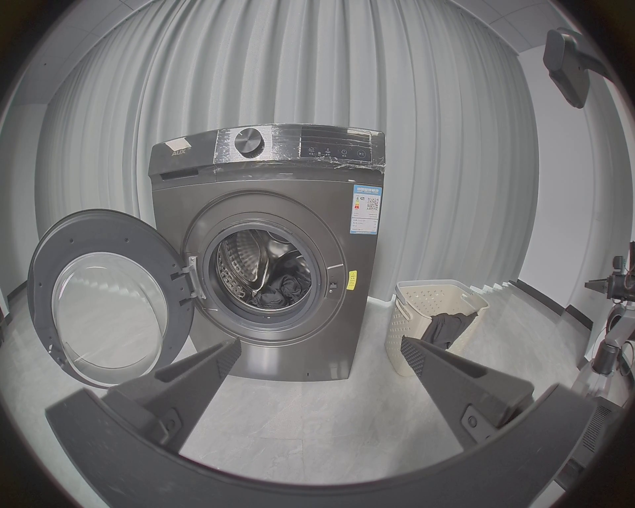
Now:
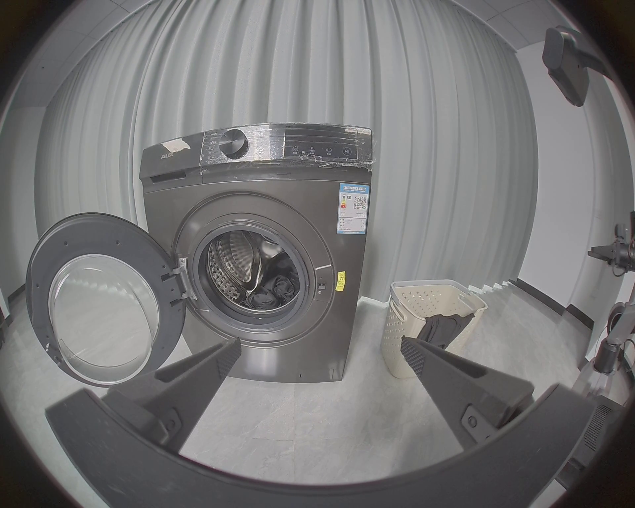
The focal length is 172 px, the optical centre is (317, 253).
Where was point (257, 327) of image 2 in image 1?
[266, 326]
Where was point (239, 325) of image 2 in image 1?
[248, 324]
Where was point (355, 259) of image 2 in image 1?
[365, 259]
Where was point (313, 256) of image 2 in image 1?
[325, 256]
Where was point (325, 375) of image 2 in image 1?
[328, 374]
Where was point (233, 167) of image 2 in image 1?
[249, 166]
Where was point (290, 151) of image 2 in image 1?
[306, 152]
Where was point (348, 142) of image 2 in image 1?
[362, 144]
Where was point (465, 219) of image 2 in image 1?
[467, 220]
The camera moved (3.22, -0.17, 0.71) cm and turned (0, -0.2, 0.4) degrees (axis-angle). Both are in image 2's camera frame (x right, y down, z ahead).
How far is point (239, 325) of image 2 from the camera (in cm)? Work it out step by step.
Same point in image 1: (248, 324)
Lens distortion: too large to triangulate
Depth by eye: about 47.6 cm
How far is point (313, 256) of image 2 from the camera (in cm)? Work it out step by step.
Same point in image 1: (325, 256)
Lens distortion: small
Corrected for the turn = (325, 256) rotated by (0, 0.2, -0.4) degrees = (326, 256)
Shift in x = 326 - 313 = 13 px
Pixels from centre = 326 - 317 = 9 px
Depth = (focal length * move right - pixels from centre * move ahead) / shift = (172 * 3.22 - 9 * 0.71) / 13 = (553.84 - 6.39) / 13 = 547.45 / 13 = 42.1 cm
